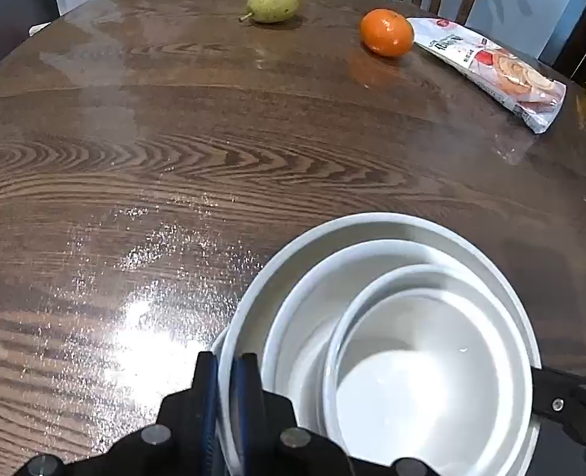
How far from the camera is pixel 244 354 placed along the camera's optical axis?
108mm

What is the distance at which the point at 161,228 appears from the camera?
21.2cm

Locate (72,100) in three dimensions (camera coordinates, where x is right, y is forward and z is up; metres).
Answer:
(-0.184, 0.261, 0.125)

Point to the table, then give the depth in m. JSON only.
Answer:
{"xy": [115, 180], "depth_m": 0.224}

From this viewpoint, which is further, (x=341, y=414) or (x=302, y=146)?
(x=302, y=146)

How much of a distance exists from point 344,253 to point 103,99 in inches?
9.86

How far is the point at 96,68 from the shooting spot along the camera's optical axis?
0.288 meters

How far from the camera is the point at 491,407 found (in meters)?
0.121

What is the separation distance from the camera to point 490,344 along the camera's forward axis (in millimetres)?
135

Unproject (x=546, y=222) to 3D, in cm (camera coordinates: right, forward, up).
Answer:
(24.5, 29.2, 2.1)

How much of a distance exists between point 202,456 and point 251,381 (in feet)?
0.098

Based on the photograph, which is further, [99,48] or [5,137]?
[99,48]

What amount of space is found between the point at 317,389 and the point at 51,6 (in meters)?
1.540

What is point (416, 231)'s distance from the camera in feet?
0.487

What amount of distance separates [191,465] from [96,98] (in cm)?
29.8

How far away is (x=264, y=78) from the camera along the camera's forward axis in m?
0.307

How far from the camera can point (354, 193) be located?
0.253 meters

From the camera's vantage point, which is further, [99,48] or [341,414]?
[99,48]
